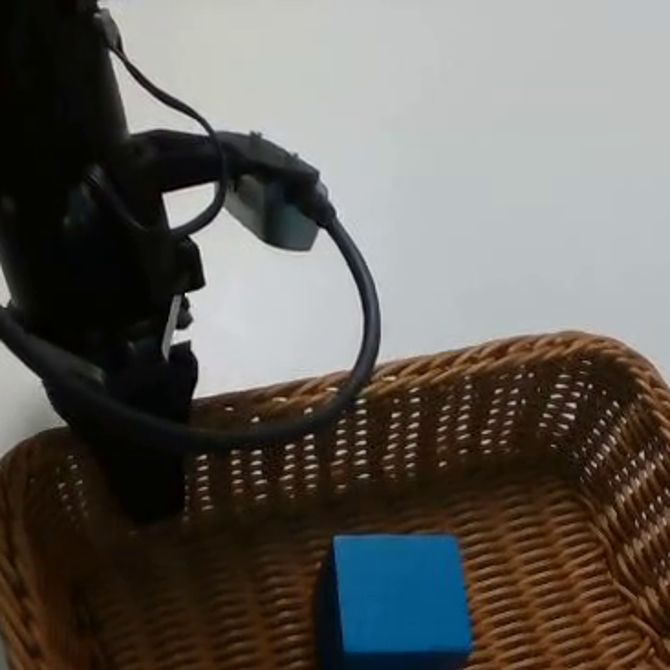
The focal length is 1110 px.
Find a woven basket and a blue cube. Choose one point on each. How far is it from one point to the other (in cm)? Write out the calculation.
Woven basket: at (639, 669), depth ≈ 49.2 cm
Blue cube: at (392, 590), depth ≈ 42.9 cm
Difference in the image plane ≈ 12.0 cm
Depth difference = 49.2 - 42.9 = 6.3 cm
Total distance = √(difference in the image plane² + depth difference²) = √(12.0² + 6.3²) = 13.6 cm
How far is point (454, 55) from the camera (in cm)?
70.0
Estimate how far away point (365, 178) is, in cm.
63.2
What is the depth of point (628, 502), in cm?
51.6
